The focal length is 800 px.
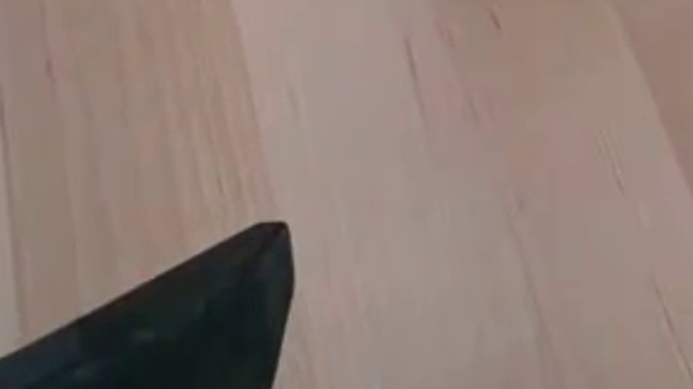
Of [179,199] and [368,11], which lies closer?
[179,199]

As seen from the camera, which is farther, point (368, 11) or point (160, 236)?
point (368, 11)

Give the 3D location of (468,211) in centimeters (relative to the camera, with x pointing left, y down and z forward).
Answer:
(-2.7, 0.4, 17.0)

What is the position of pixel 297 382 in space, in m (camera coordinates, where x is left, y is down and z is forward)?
(0.008, 0.035, 0.154)

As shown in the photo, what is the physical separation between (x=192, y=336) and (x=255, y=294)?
0.051 ft

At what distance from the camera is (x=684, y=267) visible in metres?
0.17

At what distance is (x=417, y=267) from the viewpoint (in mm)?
164

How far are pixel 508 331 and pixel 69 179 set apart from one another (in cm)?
9.1

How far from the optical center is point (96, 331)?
77mm

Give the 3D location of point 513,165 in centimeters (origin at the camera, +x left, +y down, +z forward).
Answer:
(-3.8, -0.7, 17.6)

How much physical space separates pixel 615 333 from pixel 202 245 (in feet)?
0.28

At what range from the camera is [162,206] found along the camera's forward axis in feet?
0.53

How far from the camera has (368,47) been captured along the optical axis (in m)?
0.18

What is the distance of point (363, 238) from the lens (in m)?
0.17

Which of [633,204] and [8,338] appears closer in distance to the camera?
[8,338]

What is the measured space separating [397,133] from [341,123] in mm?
12

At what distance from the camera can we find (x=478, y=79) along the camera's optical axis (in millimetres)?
182

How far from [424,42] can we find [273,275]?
0.10 m

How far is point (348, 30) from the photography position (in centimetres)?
18.2

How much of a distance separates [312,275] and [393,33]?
0.06 m

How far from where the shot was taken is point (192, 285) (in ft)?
0.28
